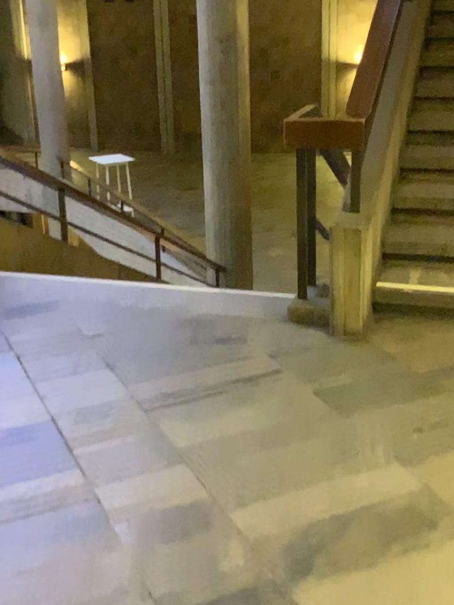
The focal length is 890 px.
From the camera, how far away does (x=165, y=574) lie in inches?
93.2

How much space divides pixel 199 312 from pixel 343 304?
0.73 meters

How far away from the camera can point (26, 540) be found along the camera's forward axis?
8.31 feet

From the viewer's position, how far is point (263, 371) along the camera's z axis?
3.55 meters

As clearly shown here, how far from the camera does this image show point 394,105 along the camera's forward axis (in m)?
3.98

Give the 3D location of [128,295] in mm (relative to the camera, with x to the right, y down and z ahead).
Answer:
(-483, -35, 4405)

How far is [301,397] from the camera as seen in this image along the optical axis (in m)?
3.33

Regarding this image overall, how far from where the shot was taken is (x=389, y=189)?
453 centimetres

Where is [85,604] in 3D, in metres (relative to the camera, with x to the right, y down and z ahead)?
(-0.35, 0.75, 2.27)

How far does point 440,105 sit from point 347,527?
2968 mm

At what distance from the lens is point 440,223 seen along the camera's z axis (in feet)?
14.4

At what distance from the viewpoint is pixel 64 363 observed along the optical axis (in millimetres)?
3698

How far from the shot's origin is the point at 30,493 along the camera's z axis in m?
2.75

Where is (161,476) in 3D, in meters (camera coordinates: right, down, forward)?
(-0.20, 0.54, 2.82)
